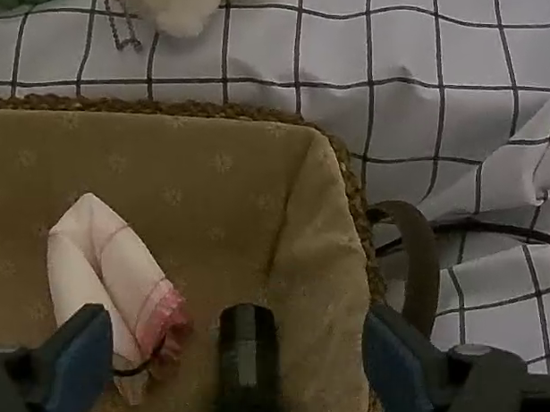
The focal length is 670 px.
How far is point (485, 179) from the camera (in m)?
0.273
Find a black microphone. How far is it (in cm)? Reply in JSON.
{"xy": [243, 398], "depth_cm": 27.7}
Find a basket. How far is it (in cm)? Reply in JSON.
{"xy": [81, 112], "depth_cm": 29.8}
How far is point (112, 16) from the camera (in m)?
0.315
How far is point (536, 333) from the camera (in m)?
0.237
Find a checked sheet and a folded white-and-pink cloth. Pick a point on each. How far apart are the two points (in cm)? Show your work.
Checked sheet: at (493, 32), depth ≈ 29.5 cm
Folded white-and-pink cloth: at (108, 272), depth ≈ 26.7 cm
Gap in the image plane ≈ 20.4 cm
Depth gap = 29.5 - 26.7 = 2.8 cm
Total distance = √(gap in the image plane² + depth gap²) = √(20.4² + 2.8²) = 20.6 cm
